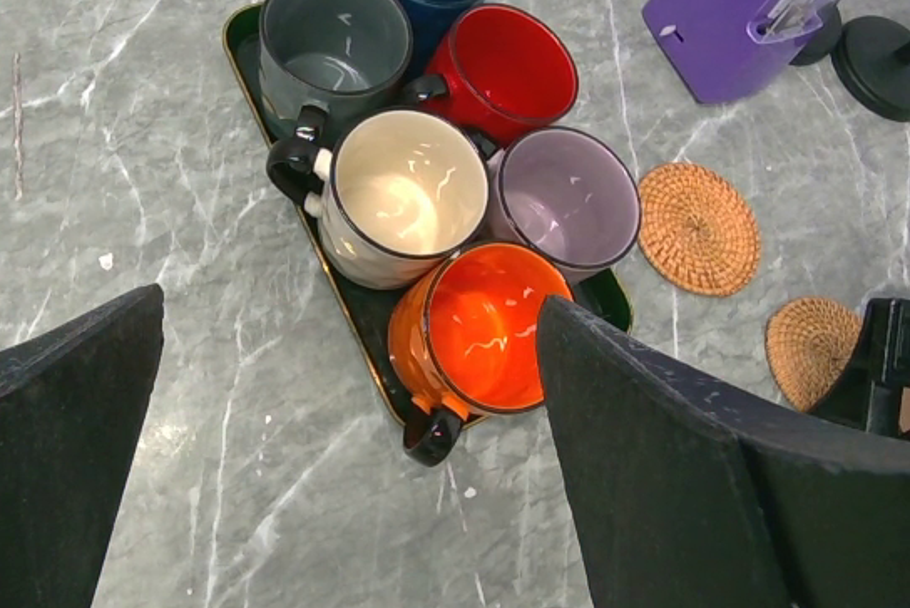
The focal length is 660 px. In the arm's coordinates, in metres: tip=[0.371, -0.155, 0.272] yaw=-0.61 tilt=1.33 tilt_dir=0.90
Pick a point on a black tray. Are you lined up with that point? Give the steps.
Black tray: at (367, 309)
Spot straight below the gripper: (262, 442)
Offset right in the image: about 0.057 m
Offset up in the image: about 0.080 m
Image right, in the arm's axes = (cos(yaw), sin(yaw)) = (cos(-0.61), sin(-0.61)) = (0.820, -0.573)
Image up, in the arm's axes = (-sin(yaw), cos(yaw)) = (0.573, 0.820)
Move = offset right * image right + offset up * image up = 0.057 * (0.820, -0.573) + 0.080 * (0.573, 0.820) = (0.093, 0.033) m
Goal = tip + move = (0.371, -0.155) + (0.093, 0.033) = (0.464, -0.122) m
Distance to move = sqrt(0.093^2 + 0.033^2) = 0.099 m
Lined up (within 0.02 m)? 0.099 >= 0.02, so no
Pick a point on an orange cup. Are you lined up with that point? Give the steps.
Orange cup: at (464, 325)
Spot straight below the gripper: (262, 442)
Offset right in the image: about 0.117 m
Offset up in the image: about 0.071 m
Image right, in the arm's axes = (cos(yaw), sin(yaw)) = (cos(-0.61), sin(-0.61)) = (0.820, -0.573)
Image up, in the arm's axes = (-sin(yaw), cos(yaw)) = (0.573, 0.820)
Move = offset right * image right + offset up * image up = 0.117 * (0.820, -0.573) + 0.071 * (0.573, 0.820) = (0.137, -0.009) m
Goal = tip + move = (0.371, -0.155) + (0.137, -0.009) = (0.508, -0.164) m
Distance to move = sqrt(0.137^2 + (-0.009)^2) = 0.137 m
Lined up (within 0.02 m)? 0.137 >= 0.02, so no
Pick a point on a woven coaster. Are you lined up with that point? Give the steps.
Woven coaster: at (701, 242)
Spot straight below the gripper: (262, 442)
Offset right in the image: about 0.311 m
Offset up in the image: about 0.152 m
Image right, in the arm's axes = (cos(yaw), sin(yaw)) = (cos(-0.61), sin(-0.61)) = (0.820, -0.573)
Image up, in the arm's axes = (-sin(yaw), cos(yaw)) = (0.573, 0.820)
Move = offset right * image right + offset up * image up = 0.311 * (0.820, -0.573) + 0.152 * (0.573, 0.820) = (0.342, -0.054) m
Goal = tip + move = (0.371, -0.155) + (0.342, -0.054) = (0.713, -0.209) m
Distance to move = sqrt(0.342^2 + (-0.054)^2) = 0.346 m
Lined up (within 0.02 m)? 0.346 >= 0.02, so no
